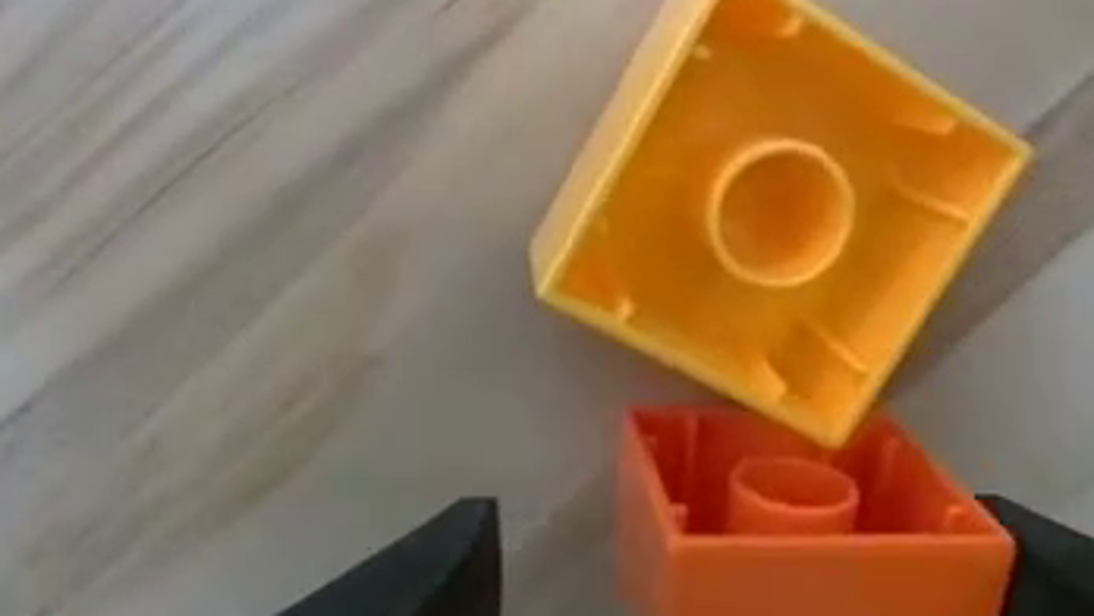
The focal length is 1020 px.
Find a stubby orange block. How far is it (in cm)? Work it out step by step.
Position in the image: (787, 183)
Edge pixels: (674, 366), (868, 43)
Span in pixels = sqrt((868 - 674)**2 + (366 - 43)**2) = 377 px
True span ~ 3.3 cm
Distance = focal length * true span / span in pixels = 1020 * 3.3 / 377 = 8.9 cm
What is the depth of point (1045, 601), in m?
0.086
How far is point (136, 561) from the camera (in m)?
0.115
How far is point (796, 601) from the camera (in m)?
0.085
